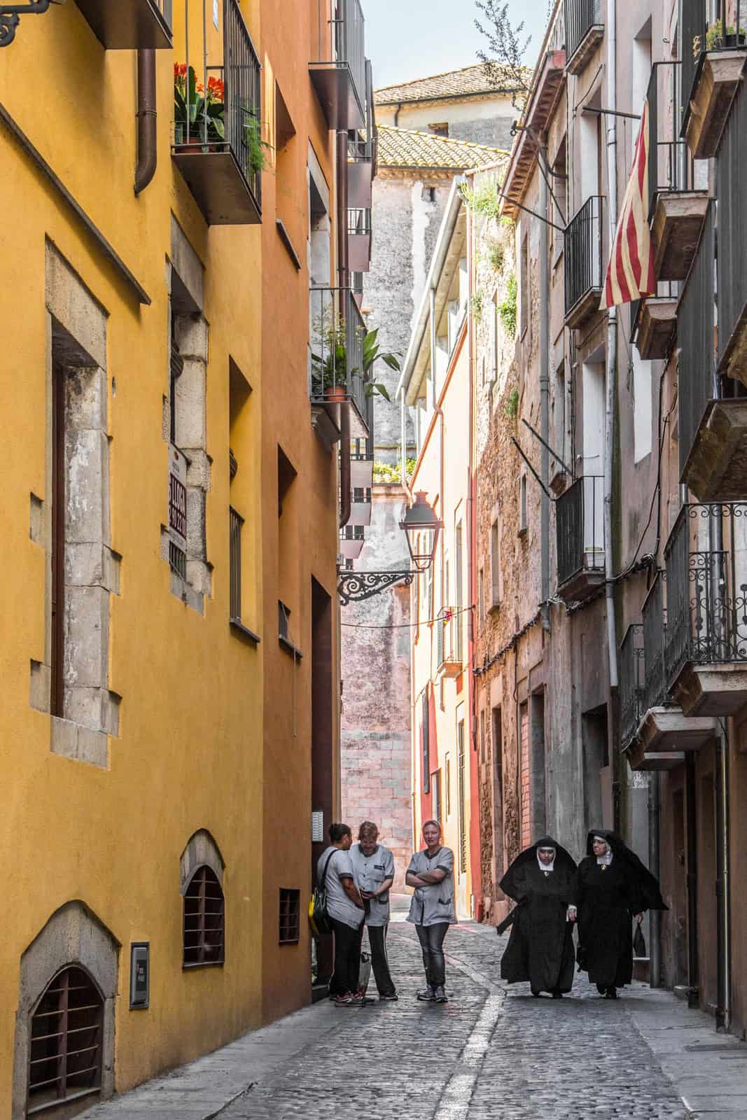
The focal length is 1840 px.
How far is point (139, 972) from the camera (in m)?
9.391
